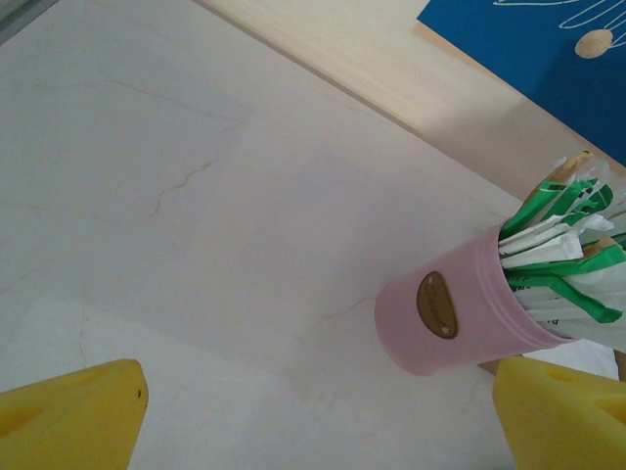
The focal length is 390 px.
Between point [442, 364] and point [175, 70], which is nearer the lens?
point [442, 364]
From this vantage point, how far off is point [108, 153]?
13 inches
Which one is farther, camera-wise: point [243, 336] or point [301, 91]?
point [301, 91]
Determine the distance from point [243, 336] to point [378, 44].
16 inches
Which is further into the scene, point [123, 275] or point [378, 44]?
point [378, 44]
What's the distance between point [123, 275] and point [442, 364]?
11 inches
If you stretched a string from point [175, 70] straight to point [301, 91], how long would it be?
6 inches
